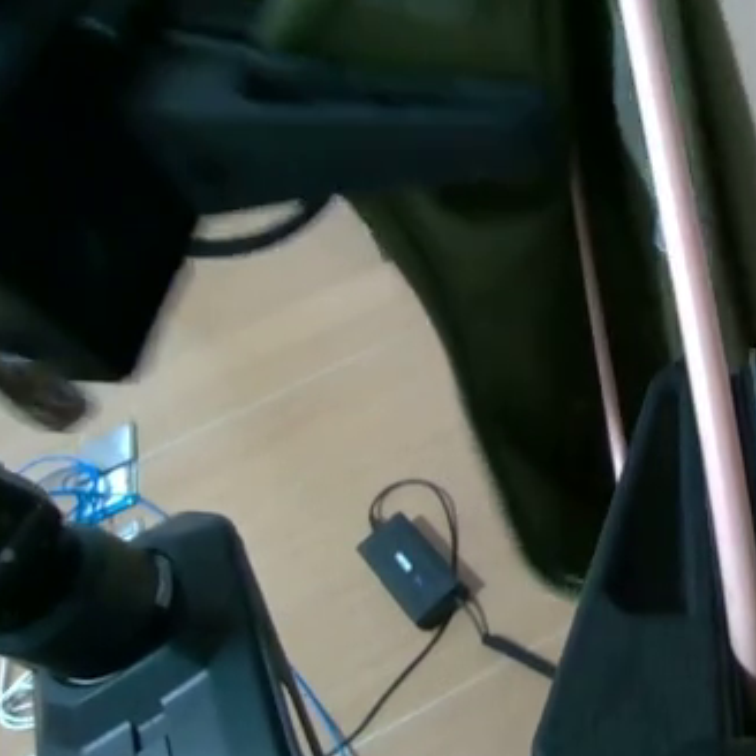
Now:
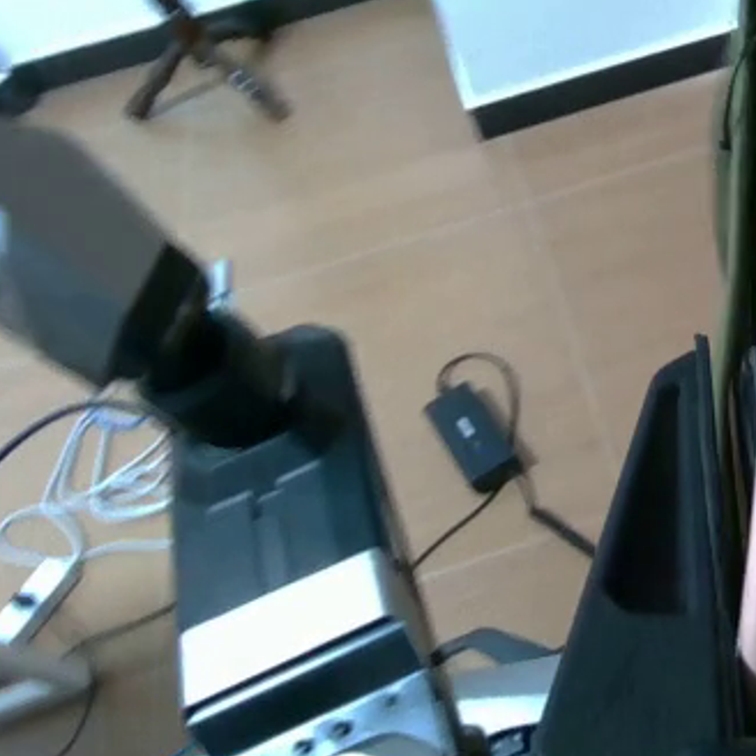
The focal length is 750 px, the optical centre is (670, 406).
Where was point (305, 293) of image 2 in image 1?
[220, 445]
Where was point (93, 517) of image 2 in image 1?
[1, 730]
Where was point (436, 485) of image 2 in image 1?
[382, 629]
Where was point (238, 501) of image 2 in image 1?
[117, 734]
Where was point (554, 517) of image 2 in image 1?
[508, 641]
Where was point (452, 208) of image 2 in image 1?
[365, 334]
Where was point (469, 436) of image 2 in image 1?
[409, 570]
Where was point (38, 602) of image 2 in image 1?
out of view
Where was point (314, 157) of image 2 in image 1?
[216, 303]
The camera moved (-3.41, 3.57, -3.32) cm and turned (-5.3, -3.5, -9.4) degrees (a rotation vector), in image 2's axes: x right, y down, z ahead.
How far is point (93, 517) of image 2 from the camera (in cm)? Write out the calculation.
Same point in image 1: (1, 730)
Lens distortion: too large to triangulate
Estimated depth ≈ 138.4 cm
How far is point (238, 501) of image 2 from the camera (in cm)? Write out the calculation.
Same point in image 1: (117, 734)
Lens distortion: too large to triangulate
Estimated depth ≈ 51.9 cm
